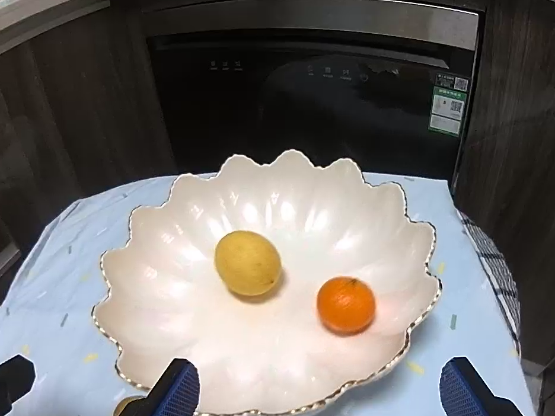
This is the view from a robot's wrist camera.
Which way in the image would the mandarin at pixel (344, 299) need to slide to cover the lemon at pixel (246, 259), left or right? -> left
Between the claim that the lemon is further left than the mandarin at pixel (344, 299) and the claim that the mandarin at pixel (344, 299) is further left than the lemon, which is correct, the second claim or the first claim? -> the first claim
